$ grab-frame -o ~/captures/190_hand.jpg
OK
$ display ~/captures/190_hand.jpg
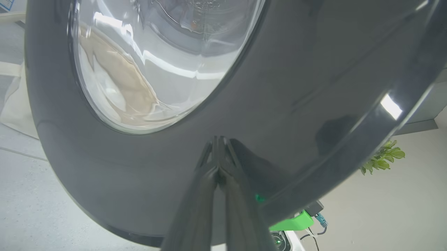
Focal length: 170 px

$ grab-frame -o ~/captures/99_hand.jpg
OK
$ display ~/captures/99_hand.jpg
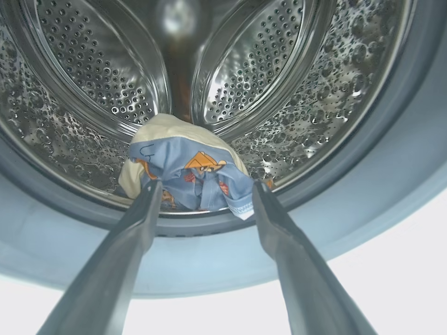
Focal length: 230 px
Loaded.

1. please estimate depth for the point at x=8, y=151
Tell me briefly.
The depth is 19 centimetres.
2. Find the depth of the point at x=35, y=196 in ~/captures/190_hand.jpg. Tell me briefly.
About 42 centimetres from the camera.
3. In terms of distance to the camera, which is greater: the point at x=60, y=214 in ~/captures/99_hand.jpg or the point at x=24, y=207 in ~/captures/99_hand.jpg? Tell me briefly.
My answer is the point at x=60, y=214 in ~/captures/99_hand.jpg.
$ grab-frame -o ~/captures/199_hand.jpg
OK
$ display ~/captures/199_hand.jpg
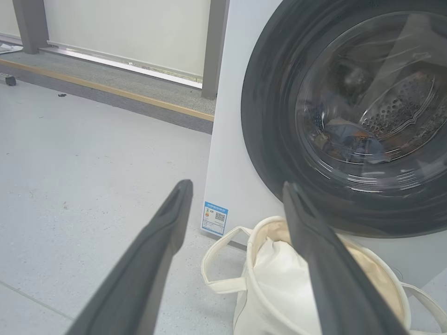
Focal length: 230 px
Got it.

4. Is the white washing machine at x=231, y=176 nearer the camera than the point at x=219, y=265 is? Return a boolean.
True
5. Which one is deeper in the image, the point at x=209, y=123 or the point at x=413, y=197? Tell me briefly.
The more distant is the point at x=209, y=123.
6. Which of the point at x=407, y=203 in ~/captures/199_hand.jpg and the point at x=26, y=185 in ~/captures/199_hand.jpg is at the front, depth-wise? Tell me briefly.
The point at x=407, y=203 in ~/captures/199_hand.jpg, it seems.
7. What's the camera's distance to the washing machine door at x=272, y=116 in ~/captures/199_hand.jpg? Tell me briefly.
It's roughly 41 centimetres from the lens.
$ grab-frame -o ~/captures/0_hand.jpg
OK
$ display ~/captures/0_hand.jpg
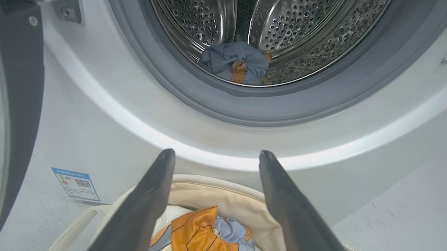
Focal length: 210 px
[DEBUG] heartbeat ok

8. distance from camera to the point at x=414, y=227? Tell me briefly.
It's about 61 centimetres away.
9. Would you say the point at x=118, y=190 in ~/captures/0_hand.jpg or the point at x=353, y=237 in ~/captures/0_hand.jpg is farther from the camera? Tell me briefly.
My answer is the point at x=353, y=237 in ~/captures/0_hand.jpg.
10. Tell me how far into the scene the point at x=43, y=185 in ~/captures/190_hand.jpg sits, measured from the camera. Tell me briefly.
That's 44 centimetres.
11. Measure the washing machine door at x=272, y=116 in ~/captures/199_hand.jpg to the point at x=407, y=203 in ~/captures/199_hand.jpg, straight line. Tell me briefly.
About 30 centimetres, straight-line.
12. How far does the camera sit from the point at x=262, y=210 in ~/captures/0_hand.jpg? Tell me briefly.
It's roughly 36 centimetres from the lens.
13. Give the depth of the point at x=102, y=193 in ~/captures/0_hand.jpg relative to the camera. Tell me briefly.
Approximately 43 centimetres.
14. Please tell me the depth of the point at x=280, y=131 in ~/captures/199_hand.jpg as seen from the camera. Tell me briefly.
It's 43 centimetres away.
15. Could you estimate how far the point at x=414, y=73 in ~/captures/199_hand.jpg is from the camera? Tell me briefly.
That's 34 centimetres.
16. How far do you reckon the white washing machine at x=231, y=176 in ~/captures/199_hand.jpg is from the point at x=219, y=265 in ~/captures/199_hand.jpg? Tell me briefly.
Straight line: 26 centimetres.
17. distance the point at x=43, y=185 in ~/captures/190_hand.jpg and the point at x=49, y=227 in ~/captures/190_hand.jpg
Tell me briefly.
Approximately 11 centimetres.
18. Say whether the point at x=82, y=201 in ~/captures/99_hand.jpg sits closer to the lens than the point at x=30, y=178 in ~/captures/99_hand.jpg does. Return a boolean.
False
